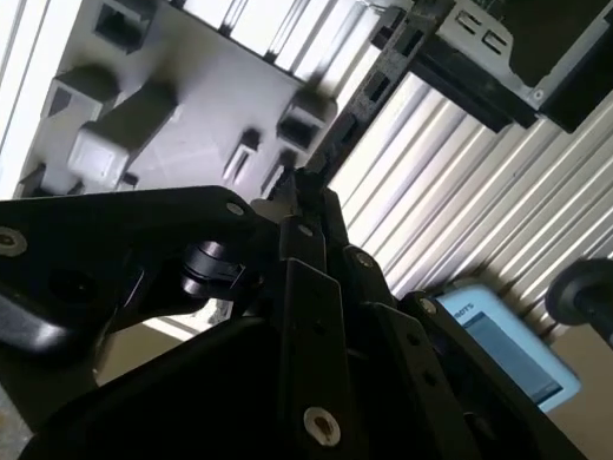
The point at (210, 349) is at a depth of 3 in.
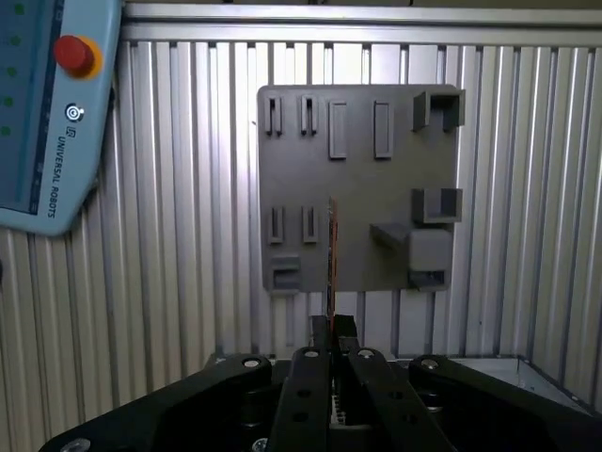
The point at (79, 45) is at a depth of 12 in.
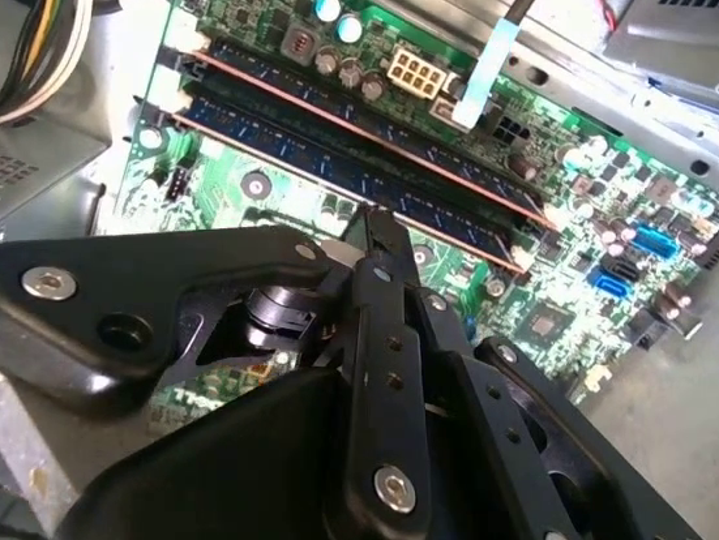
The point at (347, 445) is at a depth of 3 in.
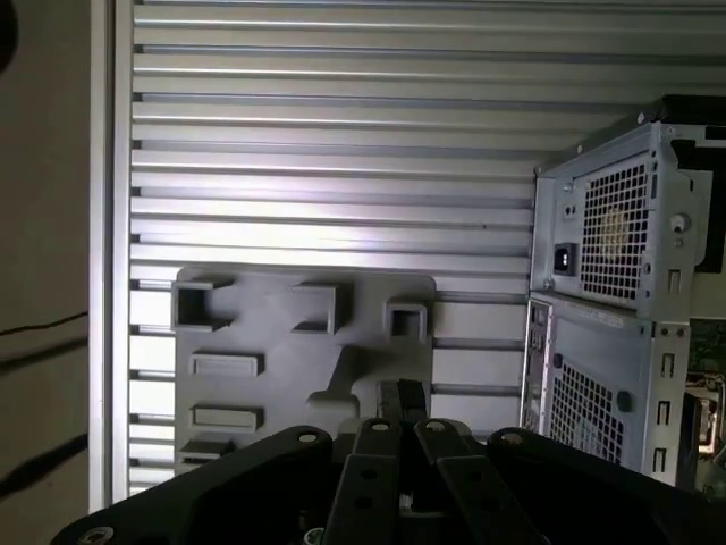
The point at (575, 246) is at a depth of 12 in.
